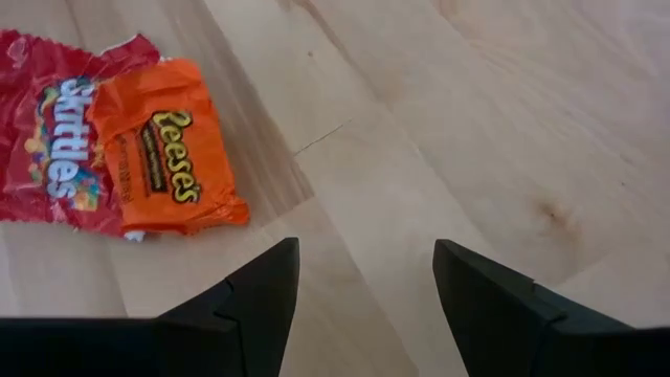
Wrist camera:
[INFO] the red candy pack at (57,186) approach depth from the fingertips (cm): 3.5
[INFO] the red candy pack lateral side relative to the gripper: left
